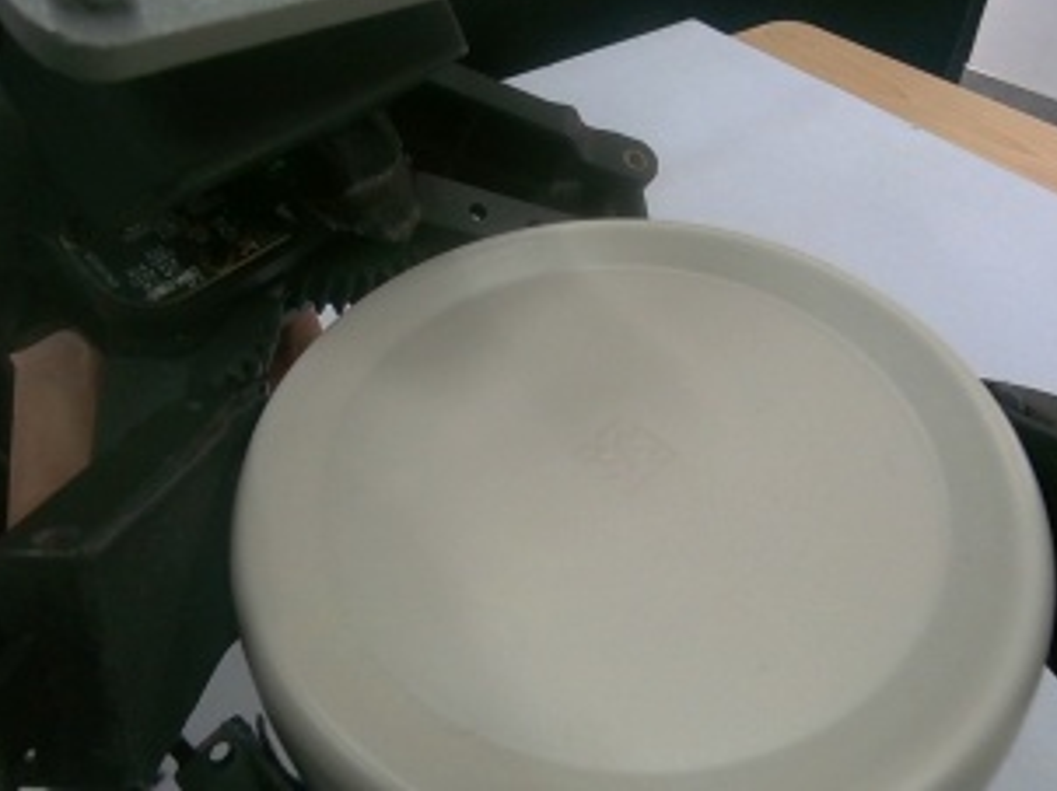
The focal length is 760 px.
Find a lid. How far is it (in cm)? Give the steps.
Location: (642, 554)
Edge pixels: (239, 505), (1037, 505)
Apparent size = 1037 - 239 = 798 px
True size ≈ 7.6 cm
Depth = focal length × true size / apparent size = 760 × 7.6 / 798 = 7.2 cm
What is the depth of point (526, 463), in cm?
7.7
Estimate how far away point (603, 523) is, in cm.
7.2
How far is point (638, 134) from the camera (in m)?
0.438
